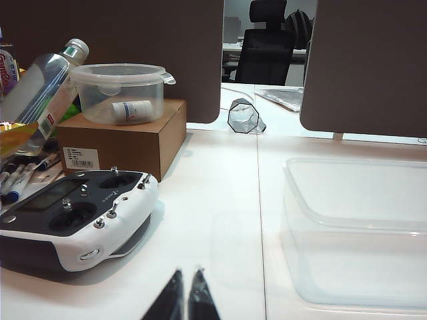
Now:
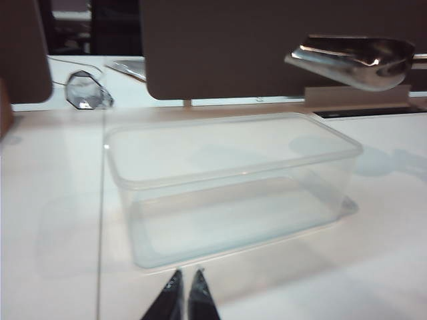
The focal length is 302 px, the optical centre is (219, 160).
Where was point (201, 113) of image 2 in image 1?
[354, 149]
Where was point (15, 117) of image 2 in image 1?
[187, 134]
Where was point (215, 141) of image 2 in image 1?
[387, 184]
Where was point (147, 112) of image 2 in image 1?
[296, 141]
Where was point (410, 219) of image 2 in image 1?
out of view
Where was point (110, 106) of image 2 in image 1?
[262, 132]
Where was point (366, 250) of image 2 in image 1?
out of view
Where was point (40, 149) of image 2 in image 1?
[207, 164]
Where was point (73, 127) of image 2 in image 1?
[231, 147]
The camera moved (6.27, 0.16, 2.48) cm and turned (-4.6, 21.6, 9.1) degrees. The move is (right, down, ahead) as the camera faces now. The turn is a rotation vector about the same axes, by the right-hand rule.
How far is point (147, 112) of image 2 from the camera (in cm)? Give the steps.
Match in image 1: (296, 141)
Lens distortion: small
Corrected for the turn = (296, 141) rotated by (4.6, -21.6, -9.1) degrees = (175, 114)
Disparity in x = 175 - 147 = 28 px
Pixels from centre = 175 - 219 = -44 px
Depth = (focal length * move right - pixels from centre * move ahead) / disparity = (302 * 6.27 - (-44) * 2.48) / 28 = (1893.54 - (-109.12)) / 28 = 2002.66 / 28 = 71.5 cm
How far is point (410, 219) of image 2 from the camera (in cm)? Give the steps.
Match in image 1: out of view, so can't triangulate
Depth by eye ≈ 41.0 cm
